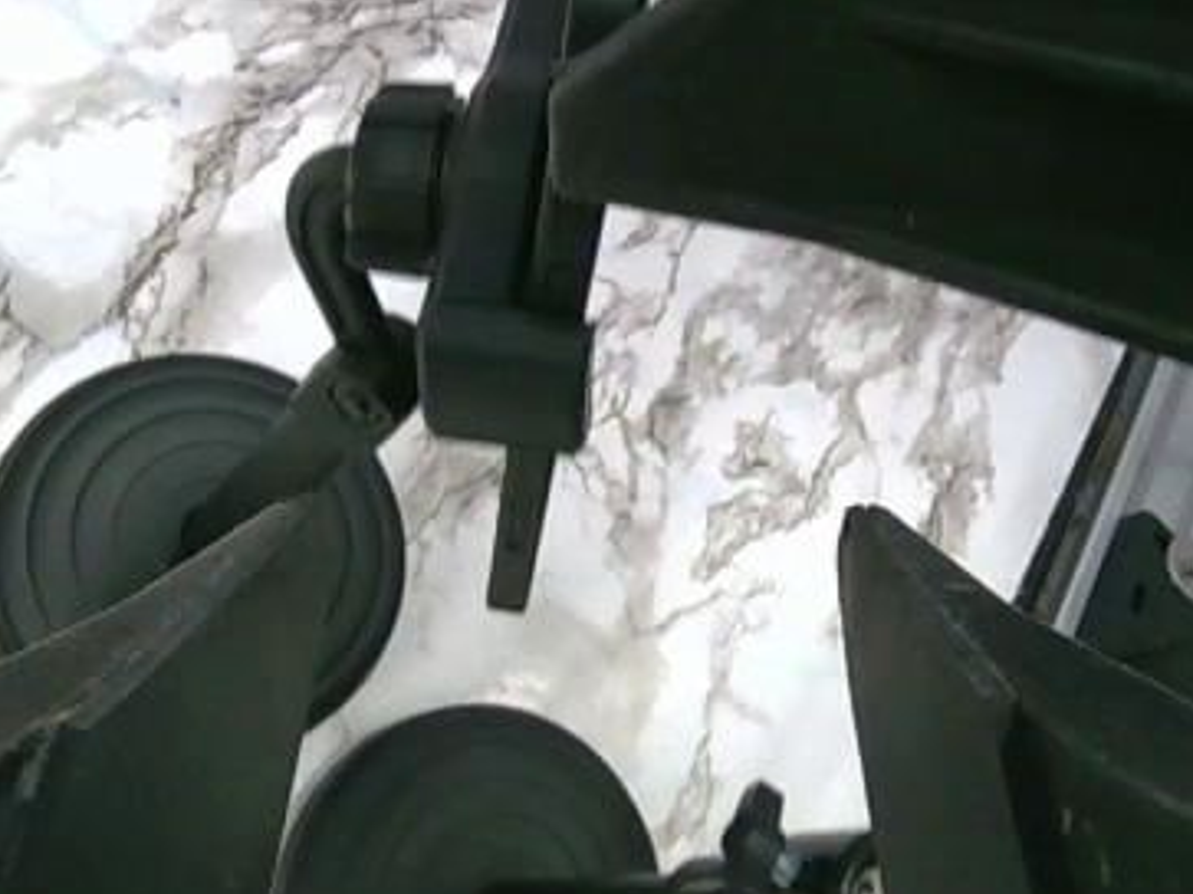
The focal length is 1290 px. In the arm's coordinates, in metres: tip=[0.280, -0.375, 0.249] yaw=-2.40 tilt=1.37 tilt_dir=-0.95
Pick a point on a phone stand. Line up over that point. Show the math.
Phone stand: pixel (481, 248)
Where the gripper would land: (165, 803)
Offset right in the picture ~ -0.012 m (measured parallel to the ground, though from here the point appears right of the landing spot)
Offset up in the picture ~ 0.040 m
Picture right, in the arm's axes = (cos(yaw), sin(yaw)) = (cos(-2.40), sin(-2.40)) = (-0.737, -0.675)
Picture up, in the arm's axes = (-sin(yaw), cos(yaw)) = (0.675, -0.737)
Move = offset right * picture right + offset up * picture up = -0.012 * (-0.737, -0.675) + 0.040 * (0.675, -0.737) = (0.036, -0.021) m
Goal = tip + move = (0.280, -0.375) + (0.036, -0.021) = (0.316, -0.396) m
Length of the move = sqrt(0.036**2 + (-0.021)**2) = 0.042 m
Lined up before the move (within 0.02 m)? 0.042 >= 0.02, so no
